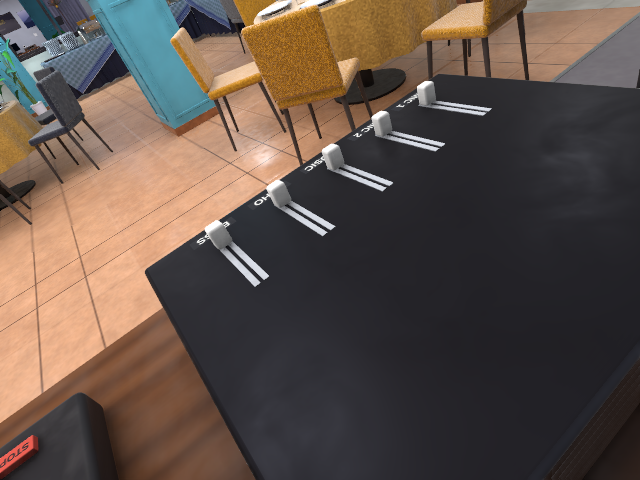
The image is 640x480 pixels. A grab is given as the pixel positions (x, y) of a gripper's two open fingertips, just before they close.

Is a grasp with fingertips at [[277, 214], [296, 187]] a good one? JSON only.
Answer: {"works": true}

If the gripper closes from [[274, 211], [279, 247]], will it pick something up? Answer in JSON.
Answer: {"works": false, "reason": "misses"}

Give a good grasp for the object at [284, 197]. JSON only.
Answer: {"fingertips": [[262, 212], [301, 187]]}

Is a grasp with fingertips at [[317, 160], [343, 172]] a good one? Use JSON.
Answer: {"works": true}

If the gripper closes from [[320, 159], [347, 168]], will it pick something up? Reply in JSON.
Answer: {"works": true}

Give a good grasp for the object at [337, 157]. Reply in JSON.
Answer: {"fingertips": [[320, 172], [347, 154]]}

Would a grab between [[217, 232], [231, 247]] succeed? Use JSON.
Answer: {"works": true}

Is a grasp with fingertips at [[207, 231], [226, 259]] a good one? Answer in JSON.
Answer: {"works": true}

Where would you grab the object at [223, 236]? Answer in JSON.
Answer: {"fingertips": [[199, 245], [247, 235]]}

